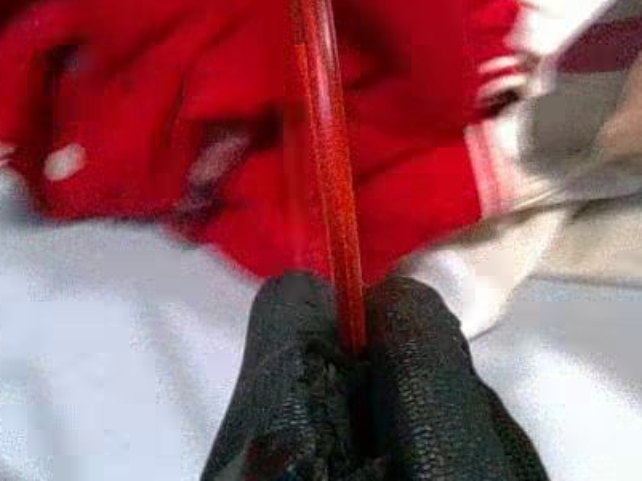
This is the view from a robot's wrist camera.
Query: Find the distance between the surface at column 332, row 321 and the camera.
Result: It's roughly 3.2 in from the lens.
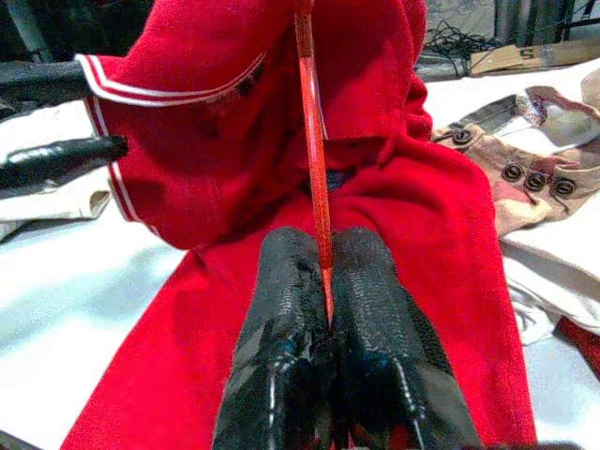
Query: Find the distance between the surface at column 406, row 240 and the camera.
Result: It's roughly 8.3 in from the lens.
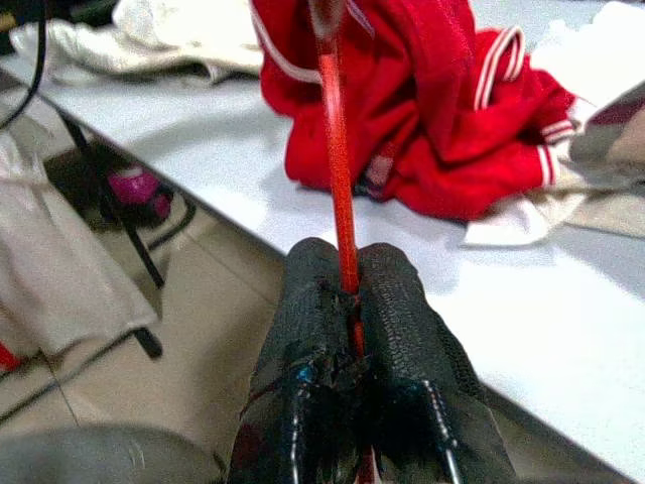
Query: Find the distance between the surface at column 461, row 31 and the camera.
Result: It's roughly 9.1 in from the lens.
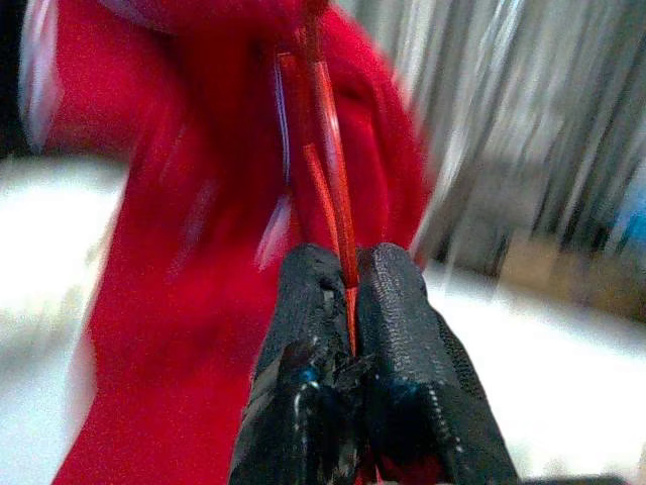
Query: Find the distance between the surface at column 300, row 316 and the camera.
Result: It's roughly 2.6 in from the lens.
